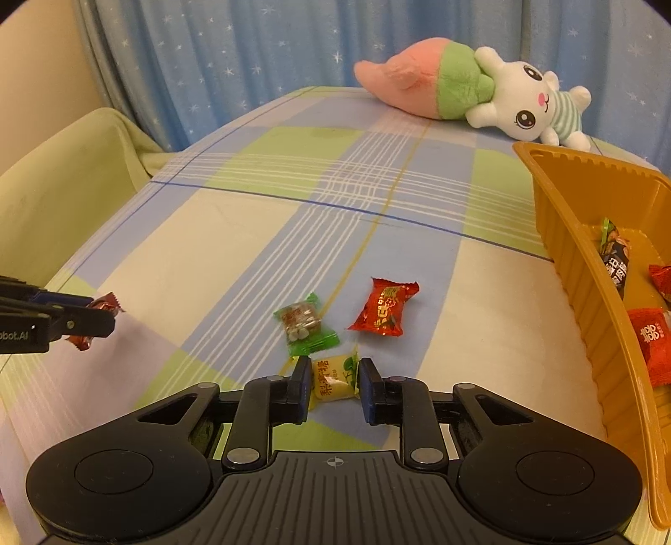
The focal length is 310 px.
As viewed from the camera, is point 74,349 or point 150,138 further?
point 150,138

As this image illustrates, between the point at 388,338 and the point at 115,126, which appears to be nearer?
the point at 388,338

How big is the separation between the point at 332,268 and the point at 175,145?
1.16 metres

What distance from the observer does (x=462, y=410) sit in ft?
0.25

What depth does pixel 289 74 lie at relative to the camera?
664mm

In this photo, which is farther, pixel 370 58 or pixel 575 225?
pixel 370 58

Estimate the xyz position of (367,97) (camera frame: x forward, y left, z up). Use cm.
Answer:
(49.8, -6.1, 35.3)

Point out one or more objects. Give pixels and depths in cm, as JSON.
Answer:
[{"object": "orange tray", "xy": [587, 336], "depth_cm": 14.7}, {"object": "yellow candy", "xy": [334, 380], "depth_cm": 13.5}]

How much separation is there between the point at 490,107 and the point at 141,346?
473 mm

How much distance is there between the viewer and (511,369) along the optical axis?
0.16 metres

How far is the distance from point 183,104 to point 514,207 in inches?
43.08

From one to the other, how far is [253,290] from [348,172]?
0.17 metres

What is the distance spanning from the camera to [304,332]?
0.18m

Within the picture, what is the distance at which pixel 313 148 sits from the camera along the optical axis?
365 mm

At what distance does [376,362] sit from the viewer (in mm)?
176

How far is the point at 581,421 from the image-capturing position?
0.13 m

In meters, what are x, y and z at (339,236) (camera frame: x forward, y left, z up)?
(0.250, -0.004, 0.043)

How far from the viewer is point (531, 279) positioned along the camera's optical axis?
0.20 metres
